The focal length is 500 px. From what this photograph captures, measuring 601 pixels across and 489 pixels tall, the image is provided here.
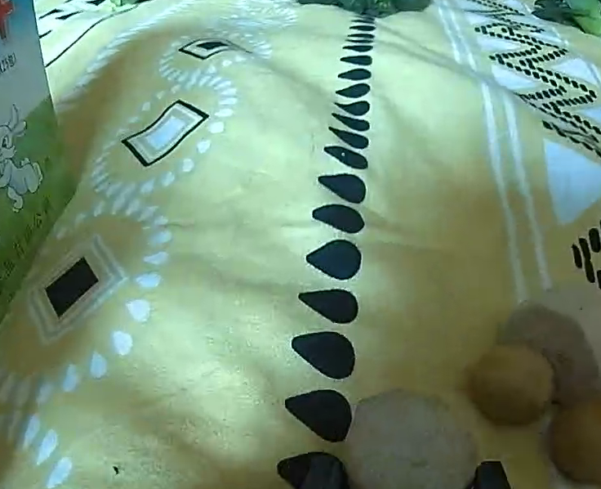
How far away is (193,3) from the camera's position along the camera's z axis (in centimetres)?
45.9

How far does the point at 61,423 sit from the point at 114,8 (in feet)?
1.786

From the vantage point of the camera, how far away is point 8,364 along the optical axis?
0.458 feet

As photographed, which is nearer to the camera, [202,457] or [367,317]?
[202,457]

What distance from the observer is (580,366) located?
119mm

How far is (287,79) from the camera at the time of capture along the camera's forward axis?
0.848ft

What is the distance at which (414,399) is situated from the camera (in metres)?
0.112

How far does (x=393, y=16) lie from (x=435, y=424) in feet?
1.276

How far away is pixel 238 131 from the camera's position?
0.709 ft

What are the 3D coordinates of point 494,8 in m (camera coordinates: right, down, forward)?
(0.184, -0.258, 0.462)

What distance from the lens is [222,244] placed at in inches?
6.73

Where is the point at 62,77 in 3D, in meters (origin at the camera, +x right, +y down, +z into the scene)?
(-0.176, -0.126, 0.323)

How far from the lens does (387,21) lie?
0.395 m

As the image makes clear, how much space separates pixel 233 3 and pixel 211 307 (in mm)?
395

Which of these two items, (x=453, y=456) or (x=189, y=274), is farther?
(x=189, y=274)

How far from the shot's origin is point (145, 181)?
206 mm

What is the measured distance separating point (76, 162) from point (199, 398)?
0.158 metres

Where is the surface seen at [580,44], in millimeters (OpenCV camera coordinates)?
(231, -190, 372)

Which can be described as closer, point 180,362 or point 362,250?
point 180,362

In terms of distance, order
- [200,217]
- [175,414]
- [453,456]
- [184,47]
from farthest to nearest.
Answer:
[184,47]
[200,217]
[175,414]
[453,456]

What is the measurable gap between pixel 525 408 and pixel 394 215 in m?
0.087

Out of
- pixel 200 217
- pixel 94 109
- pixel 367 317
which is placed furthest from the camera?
pixel 94 109

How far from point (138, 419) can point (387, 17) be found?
1.281ft
